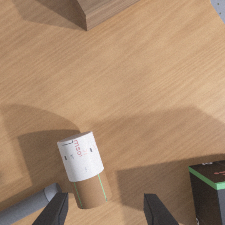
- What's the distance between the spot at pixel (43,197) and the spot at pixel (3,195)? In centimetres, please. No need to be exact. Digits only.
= 4
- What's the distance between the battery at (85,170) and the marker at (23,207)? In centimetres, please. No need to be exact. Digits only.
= 7
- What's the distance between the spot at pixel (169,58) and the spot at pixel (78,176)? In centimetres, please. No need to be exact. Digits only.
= 14
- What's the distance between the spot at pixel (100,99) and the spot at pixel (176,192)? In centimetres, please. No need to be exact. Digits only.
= 12
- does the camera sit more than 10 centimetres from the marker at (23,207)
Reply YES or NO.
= YES
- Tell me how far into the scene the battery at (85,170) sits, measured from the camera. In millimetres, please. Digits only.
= 195
